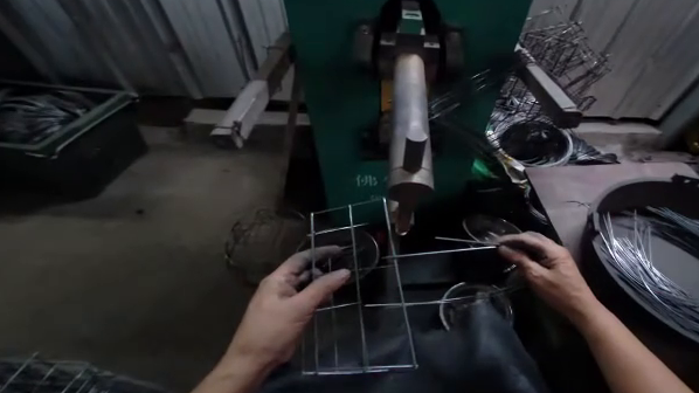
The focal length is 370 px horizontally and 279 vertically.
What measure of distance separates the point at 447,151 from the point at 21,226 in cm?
134.3

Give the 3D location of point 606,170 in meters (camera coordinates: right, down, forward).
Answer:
(0.595, -0.071, 0.748)

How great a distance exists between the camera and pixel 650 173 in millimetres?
732

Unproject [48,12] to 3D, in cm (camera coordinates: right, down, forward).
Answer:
(-82.1, -70.3, 122.0)

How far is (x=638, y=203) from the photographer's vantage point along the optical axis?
0.63 metres

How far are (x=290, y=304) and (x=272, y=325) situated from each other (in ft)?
0.07

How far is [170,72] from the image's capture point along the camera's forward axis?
1.39m

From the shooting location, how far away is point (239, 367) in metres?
0.34

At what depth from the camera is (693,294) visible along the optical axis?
50.8cm

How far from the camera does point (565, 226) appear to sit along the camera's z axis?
64.9 cm

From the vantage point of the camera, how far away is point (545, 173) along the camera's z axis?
75.5cm

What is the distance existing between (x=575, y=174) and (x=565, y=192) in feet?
0.29

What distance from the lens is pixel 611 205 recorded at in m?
0.64

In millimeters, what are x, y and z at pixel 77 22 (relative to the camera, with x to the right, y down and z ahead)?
(-768, -684, 1244)

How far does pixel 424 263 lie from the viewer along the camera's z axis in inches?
40.54
